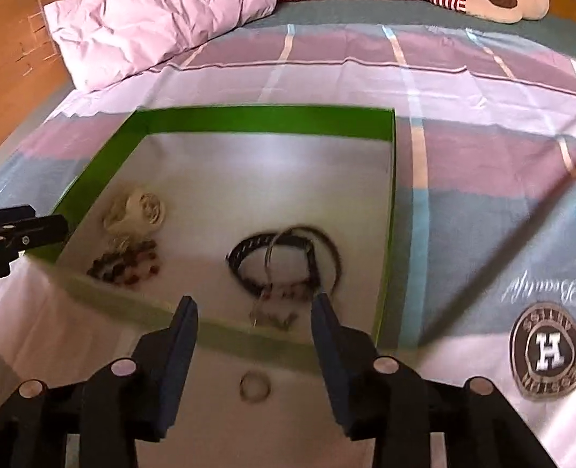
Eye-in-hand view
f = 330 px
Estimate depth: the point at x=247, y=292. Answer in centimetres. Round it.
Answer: 26
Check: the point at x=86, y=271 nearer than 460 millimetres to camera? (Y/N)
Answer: Y
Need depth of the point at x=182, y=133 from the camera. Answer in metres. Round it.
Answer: 0.34
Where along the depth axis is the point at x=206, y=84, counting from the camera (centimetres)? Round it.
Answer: 50
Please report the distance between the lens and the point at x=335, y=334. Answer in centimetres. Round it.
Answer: 9
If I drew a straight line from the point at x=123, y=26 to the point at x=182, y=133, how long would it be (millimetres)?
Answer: 457
